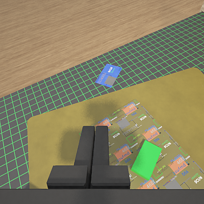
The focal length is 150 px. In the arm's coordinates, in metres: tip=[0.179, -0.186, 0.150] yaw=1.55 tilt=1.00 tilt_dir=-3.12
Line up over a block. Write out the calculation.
Block: at (146, 160)
Spot straight below the gripper: (106, 168)
Gap right in the picture ≈ 0.079 m
Gap up in the picture ≈ 0.011 m
Picture right, in the arm's axes = (cos(yaw), sin(yaw)) = (cos(1.55), sin(1.55)) = (0.021, 1.000)
Picture up, in the arm's axes = (-sin(yaw), cos(yaw)) = (-1.000, 0.021)
Move = gap right * picture right + gap up * picture up = 0.079 * (0.021, 1.000) + 0.011 * (-1.000, 0.021) = (-0.009, 0.079) m
New position = tip + move = (0.179, -0.186) + (-0.009, 0.079) = (0.170, -0.107) m
Length of the move = sqrt((-0.009)^2 + 0.079^2) = 0.080 m
Already lined up (within 0.02 m)? 0.080 >= 0.02, so no
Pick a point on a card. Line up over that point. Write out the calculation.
Card: at (108, 75)
Spot straight below the gripper: (106, 168)
Gap right in the picture ≈ 0.007 m
Gap up in the picture ≈ 0.267 m
Picture right, in the arm's axes = (cos(yaw), sin(yaw)) = (cos(1.55), sin(1.55)) = (0.021, 1.000)
Picture up, in the arm's axes = (-sin(yaw), cos(yaw)) = (-1.000, 0.021)
Move = gap right * picture right + gap up * picture up = 0.007 * (0.021, 1.000) + 0.267 * (-1.000, 0.021) = (-0.267, 0.013) m
New position = tip + move = (0.179, -0.186) + (-0.267, 0.013) = (-0.088, -0.173) m
Length of the move = sqrt((-0.267)^2 + 0.013^2) = 0.267 m
Already lined up (within 0.02 m)? 0.267 >= 0.02, so no
